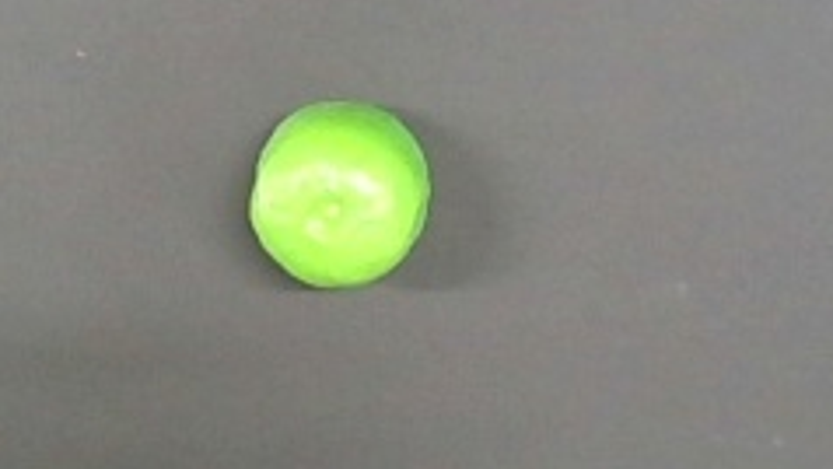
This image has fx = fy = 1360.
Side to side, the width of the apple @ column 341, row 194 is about 7.5 cm.
